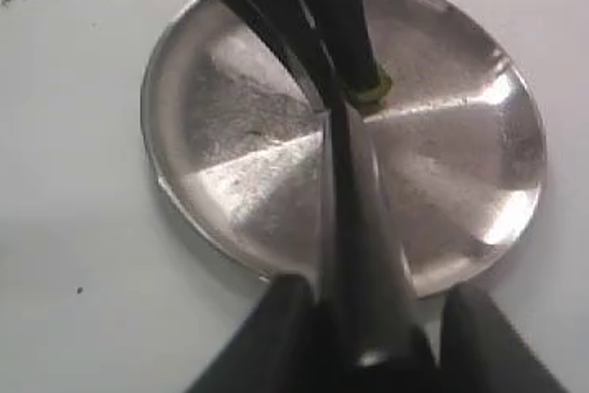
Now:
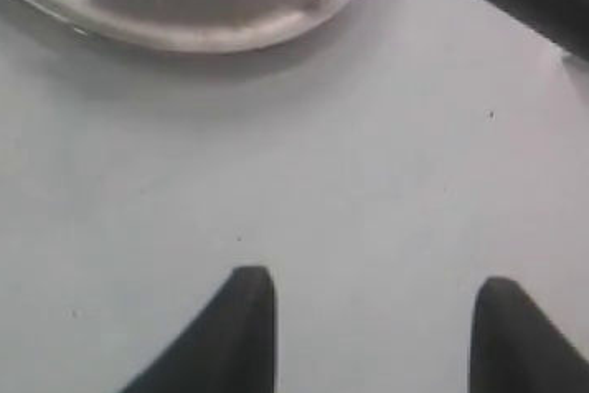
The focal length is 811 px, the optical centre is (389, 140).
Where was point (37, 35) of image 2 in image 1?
[237, 285]
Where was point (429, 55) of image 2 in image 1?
out of view
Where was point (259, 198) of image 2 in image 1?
out of view
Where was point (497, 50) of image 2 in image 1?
out of view
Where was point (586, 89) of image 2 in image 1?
out of view
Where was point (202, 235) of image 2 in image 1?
out of view
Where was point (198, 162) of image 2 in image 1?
out of view
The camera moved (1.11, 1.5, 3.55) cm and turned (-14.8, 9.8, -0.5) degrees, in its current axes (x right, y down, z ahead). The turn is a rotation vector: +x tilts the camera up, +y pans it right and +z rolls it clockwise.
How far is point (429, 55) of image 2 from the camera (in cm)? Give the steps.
In image 1: out of view, so can't triangulate
Depth ~ 48.7 cm
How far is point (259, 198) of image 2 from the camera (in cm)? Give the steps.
In image 1: out of view, so can't triangulate
Depth ~ 41.5 cm
